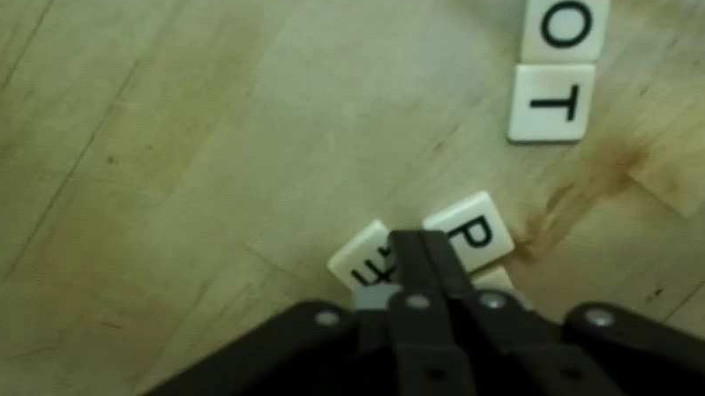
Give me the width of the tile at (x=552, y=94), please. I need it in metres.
0.019 m

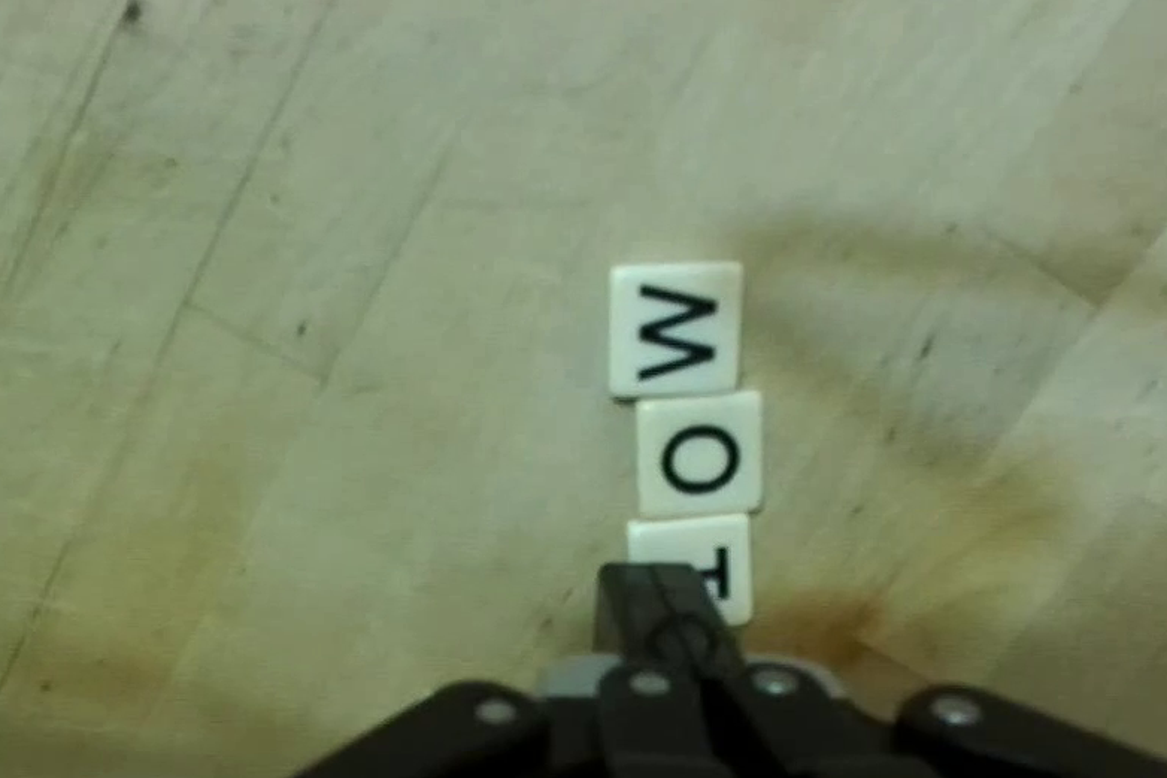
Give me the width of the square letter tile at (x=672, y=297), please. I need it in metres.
0.019 m

